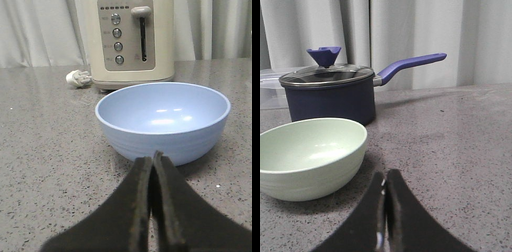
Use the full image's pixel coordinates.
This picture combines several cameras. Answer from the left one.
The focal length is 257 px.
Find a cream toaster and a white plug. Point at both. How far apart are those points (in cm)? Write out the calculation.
Cream toaster: at (131, 39), depth ≈ 40.3 cm
White plug: at (78, 78), depth ≈ 48.6 cm
Difference across the image ≈ 11.8 cm
Depth difference = 48.6 - 40.3 = 8.3 cm
Total distance = sqrt(difference across the image^2 + depth difference^2) = sqrt(11.8^2 + 8.3^2) = 14.4 cm
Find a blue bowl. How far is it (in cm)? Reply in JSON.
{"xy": [163, 121], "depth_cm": 32.0}
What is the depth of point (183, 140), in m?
0.208
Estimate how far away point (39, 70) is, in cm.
64.9
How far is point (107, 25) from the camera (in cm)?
39.7
